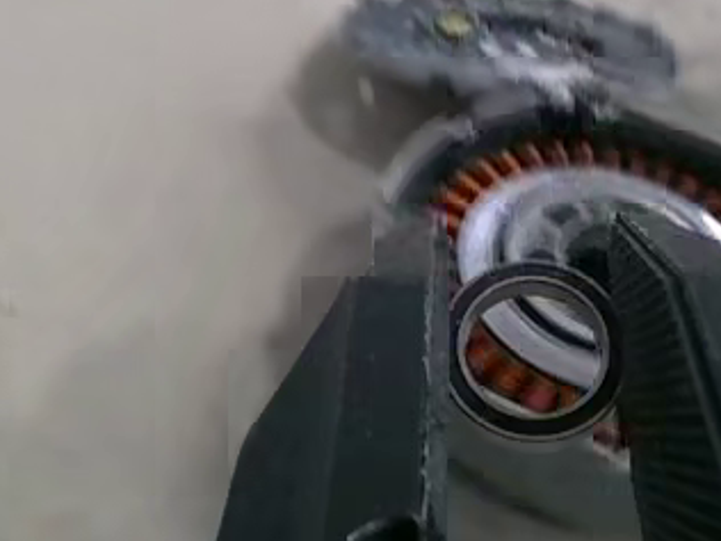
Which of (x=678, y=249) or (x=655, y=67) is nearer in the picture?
(x=678, y=249)

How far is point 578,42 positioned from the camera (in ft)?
0.697

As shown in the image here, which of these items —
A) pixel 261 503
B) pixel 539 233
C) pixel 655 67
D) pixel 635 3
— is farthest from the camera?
pixel 635 3

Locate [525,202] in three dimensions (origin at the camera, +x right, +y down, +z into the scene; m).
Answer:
(0.032, -0.013, 0.172)

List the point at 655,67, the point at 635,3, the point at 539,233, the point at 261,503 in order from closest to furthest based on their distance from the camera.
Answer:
the point at 261,503 → the point at 539,233 → the point at 655,67 → the point at 635,3

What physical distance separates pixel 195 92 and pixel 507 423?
6.38 inches

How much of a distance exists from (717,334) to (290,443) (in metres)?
0.035

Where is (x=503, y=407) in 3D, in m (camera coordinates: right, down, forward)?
(0.016, 0.015, 0.100)

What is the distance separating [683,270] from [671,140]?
0.119 metres

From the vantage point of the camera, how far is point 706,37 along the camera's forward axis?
10.74 inches

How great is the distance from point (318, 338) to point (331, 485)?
17 mm

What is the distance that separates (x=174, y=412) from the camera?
172 millimetres

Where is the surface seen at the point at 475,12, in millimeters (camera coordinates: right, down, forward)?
(29, -66, 223)

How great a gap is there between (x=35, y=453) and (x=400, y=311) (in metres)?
0.109

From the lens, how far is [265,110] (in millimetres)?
232

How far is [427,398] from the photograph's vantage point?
0.070m

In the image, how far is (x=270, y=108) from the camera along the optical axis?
9.18 inches

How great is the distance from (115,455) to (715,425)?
4.89 inches

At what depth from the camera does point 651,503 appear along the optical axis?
80 mm

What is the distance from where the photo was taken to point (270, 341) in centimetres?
18.4

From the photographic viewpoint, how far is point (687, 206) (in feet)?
0.580

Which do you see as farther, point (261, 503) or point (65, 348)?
point (65, 348)

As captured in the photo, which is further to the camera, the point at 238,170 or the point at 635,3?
the point at 635,3
